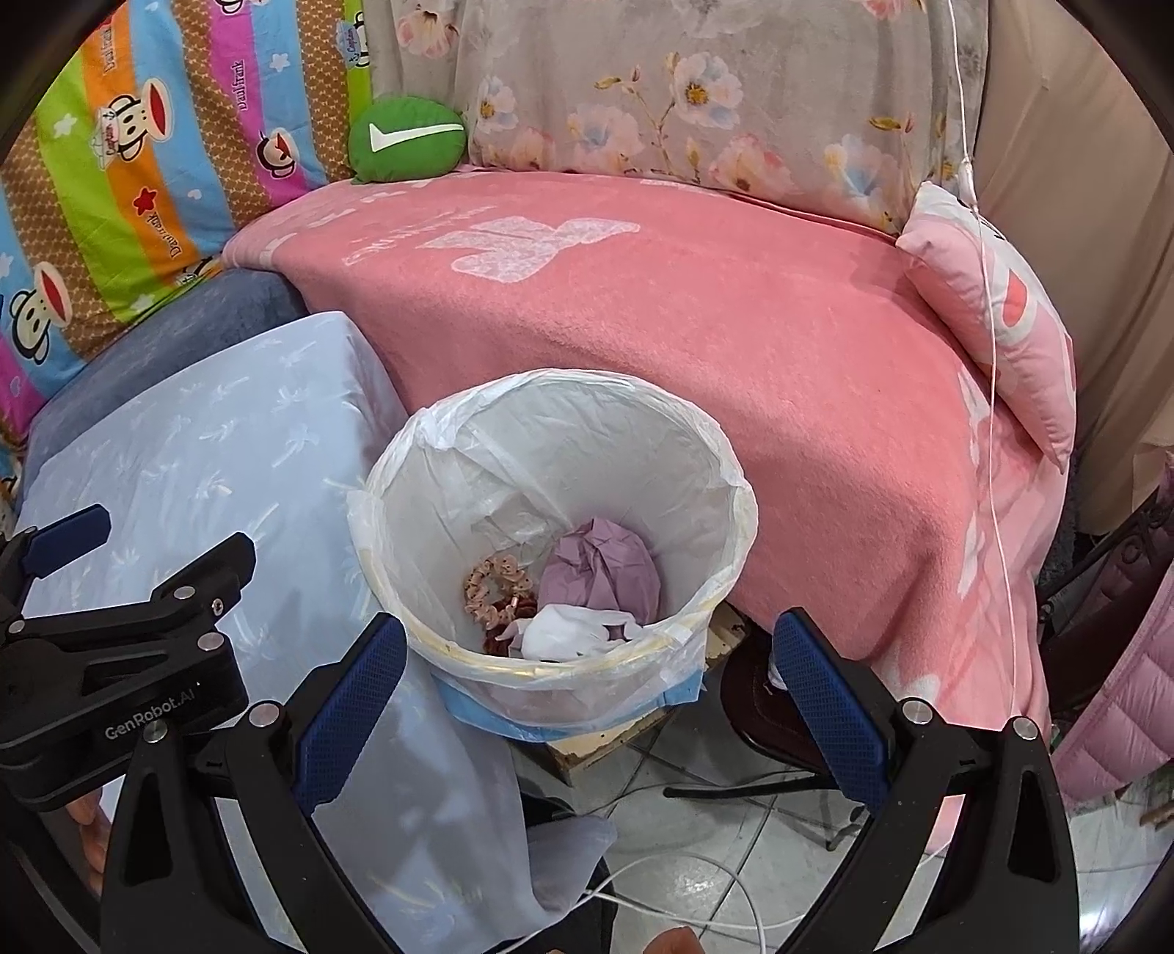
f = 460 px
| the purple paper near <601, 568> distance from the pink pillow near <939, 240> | 0.539 m. |
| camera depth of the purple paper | 0.415 m. |
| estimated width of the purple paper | 0.083 m. |
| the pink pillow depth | 0.345 m. |
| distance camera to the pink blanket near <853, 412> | 0.307 m. |
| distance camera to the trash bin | 0.385 m. |
